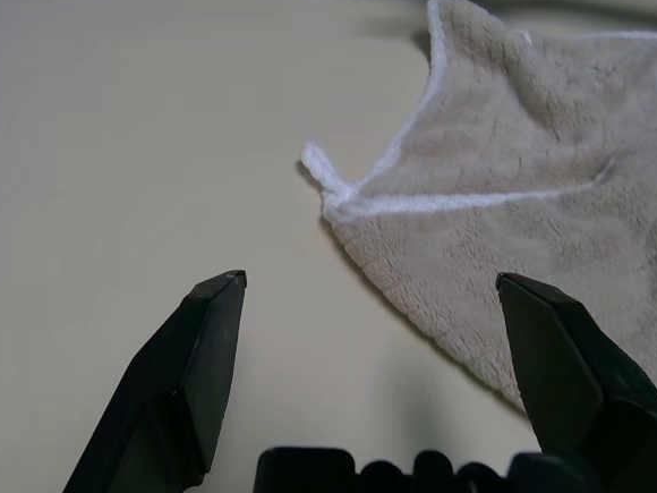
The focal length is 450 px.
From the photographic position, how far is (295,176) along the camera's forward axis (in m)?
0.268

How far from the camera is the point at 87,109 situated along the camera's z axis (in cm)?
32.8

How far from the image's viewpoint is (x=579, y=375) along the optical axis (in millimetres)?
79

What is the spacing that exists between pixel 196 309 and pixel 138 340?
0.125 meters

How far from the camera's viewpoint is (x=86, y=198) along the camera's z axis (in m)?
0.266

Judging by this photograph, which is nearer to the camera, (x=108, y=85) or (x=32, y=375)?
(x=32, y=375)

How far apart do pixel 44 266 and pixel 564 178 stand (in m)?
0.296

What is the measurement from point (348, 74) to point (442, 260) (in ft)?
0.625

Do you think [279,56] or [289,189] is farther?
[279,56]

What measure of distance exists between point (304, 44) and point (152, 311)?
0.889 feet

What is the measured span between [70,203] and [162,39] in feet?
0.684

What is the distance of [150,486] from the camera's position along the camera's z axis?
7.4 centimetres

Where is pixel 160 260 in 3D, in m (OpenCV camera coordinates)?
(-0.088, 0.007, 0.233)

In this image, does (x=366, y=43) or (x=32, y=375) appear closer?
(x=32, y=375)

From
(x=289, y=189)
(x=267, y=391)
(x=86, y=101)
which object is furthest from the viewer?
(x=86, y=101)

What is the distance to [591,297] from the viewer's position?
209 mm

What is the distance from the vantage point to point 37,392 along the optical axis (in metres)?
0.190

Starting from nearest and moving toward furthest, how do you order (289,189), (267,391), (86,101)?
(267,391) < (289,189) < (86,101)

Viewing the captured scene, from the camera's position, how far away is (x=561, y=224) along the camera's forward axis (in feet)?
0.781

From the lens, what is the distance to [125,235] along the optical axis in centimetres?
24.6

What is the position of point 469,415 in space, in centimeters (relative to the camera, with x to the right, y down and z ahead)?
(5.6, 6.7, 17.7)

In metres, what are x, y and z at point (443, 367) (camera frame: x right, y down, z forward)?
(0.049, 0.052, 0.190)

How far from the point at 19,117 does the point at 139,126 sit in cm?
9.7
